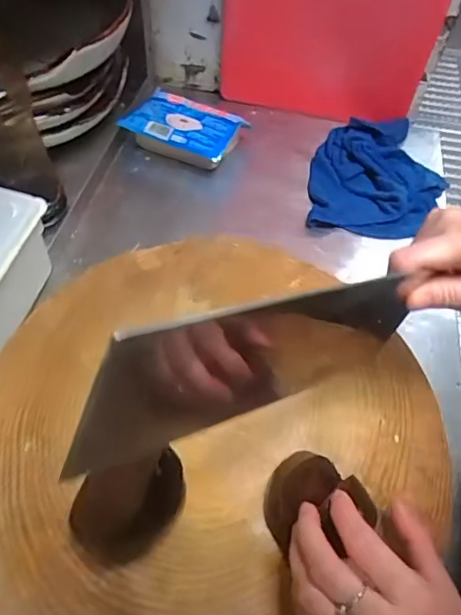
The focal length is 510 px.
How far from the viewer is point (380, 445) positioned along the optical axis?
405mm

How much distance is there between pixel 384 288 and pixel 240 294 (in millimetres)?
193

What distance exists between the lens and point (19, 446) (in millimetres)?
382

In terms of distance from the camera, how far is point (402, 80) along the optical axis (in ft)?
3.88

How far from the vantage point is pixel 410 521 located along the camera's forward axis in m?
0.35

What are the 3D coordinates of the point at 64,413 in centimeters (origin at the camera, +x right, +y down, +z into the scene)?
(-12.7, 8.0, 40.3)

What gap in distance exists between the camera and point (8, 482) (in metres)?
0.37

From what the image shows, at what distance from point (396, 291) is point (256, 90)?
1.09 m

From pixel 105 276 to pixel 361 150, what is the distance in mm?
422

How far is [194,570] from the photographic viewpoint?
0.35 meters

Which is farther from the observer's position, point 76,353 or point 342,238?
point 342,238

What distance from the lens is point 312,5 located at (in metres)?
0.94

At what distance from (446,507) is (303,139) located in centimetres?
53.5

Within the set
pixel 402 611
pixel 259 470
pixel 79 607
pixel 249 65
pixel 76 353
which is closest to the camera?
pixel 402 611

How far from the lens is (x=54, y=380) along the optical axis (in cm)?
41.9

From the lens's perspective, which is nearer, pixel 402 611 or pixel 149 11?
pixel 402 611

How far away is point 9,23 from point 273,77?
0.73 meters

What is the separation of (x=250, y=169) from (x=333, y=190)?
0.12 meters

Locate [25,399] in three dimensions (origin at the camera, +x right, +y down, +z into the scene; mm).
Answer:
(-157, 70, 403)

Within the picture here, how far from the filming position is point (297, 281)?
48.9 centimetres

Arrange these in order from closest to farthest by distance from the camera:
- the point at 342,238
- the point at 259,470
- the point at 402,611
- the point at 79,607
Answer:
the point at 402,611 < the point at 79,607 < the point at 259,470 < the point at 342,238

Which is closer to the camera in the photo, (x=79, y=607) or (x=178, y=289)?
(x=79, y=607)

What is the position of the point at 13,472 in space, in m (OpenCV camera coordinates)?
(-0.152, 0.115, 0.373)
